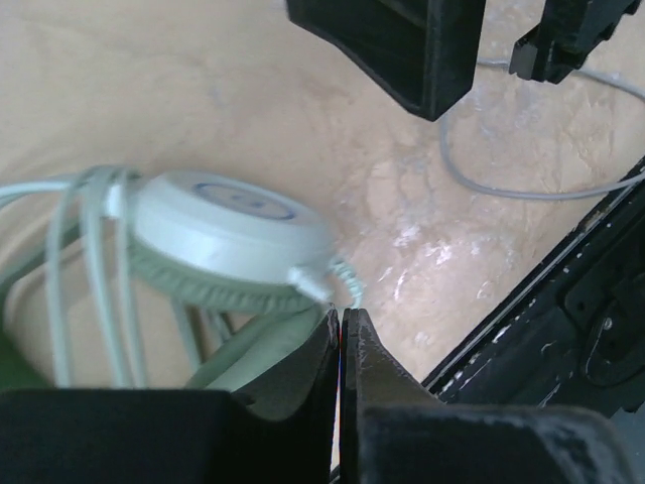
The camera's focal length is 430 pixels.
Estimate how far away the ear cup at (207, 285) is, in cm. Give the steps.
True span ≈ 8.0 cm
Endpoints: (130, 262), (297, 312)
Span in the image = sqrt((297 - 130)^2 + (312 - 262)^2) = 174 px
Depth = focal length * true span / span in the image = 430 * 8.0 / 174 = 19.8 cm
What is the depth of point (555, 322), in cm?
31.8
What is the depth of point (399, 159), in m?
0.293
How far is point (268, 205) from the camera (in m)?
0.231
